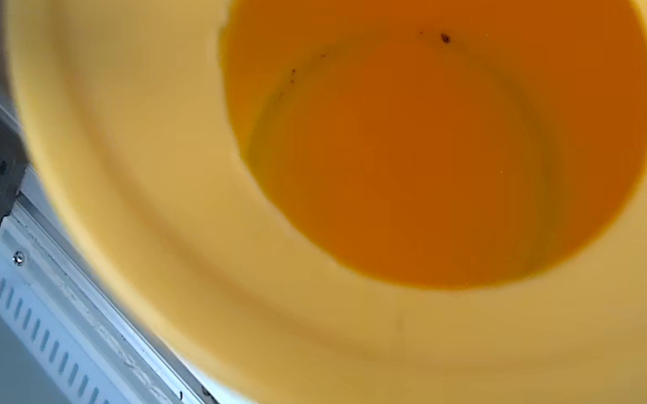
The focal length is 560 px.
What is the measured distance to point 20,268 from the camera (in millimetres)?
430

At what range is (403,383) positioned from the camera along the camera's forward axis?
0.048 metres

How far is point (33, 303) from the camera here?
42.9cm

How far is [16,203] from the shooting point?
0.424 m

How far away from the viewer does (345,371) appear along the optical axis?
49 millimetres
